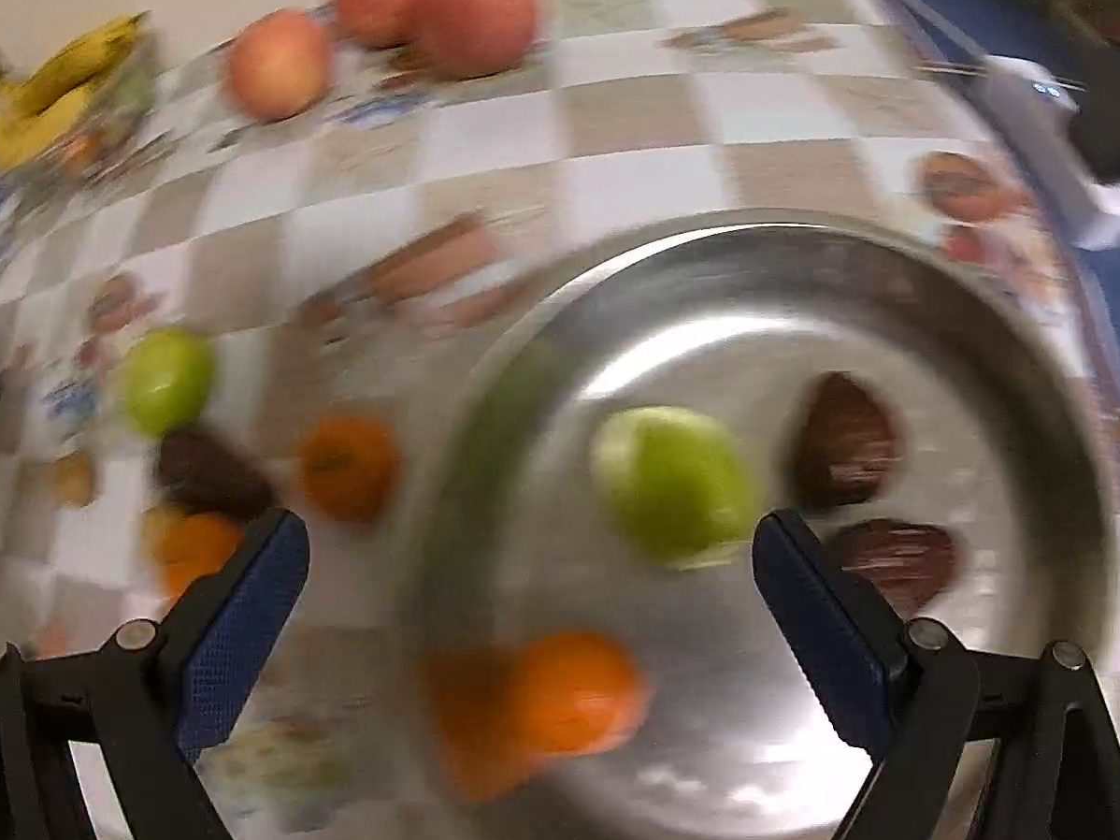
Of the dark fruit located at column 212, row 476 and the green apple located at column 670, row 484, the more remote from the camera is the dark fruit.
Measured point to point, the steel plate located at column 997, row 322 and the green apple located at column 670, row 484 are 129 millimetres apart.
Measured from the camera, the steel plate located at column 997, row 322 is 146 millimetres away.
